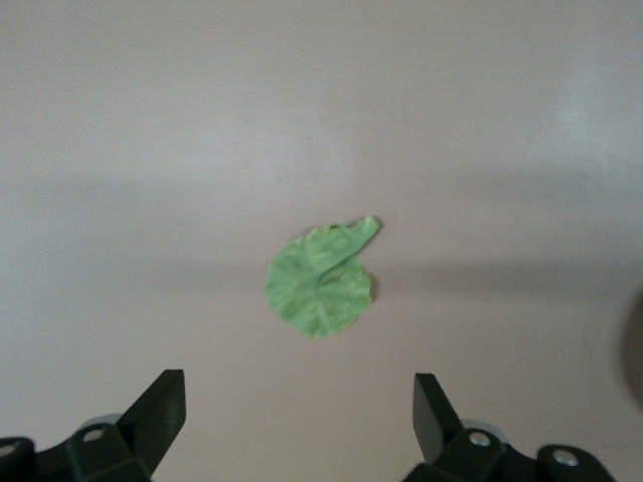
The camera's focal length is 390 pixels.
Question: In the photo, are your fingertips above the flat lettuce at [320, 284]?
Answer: no

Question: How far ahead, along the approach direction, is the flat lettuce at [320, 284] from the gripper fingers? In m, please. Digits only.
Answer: 0.236

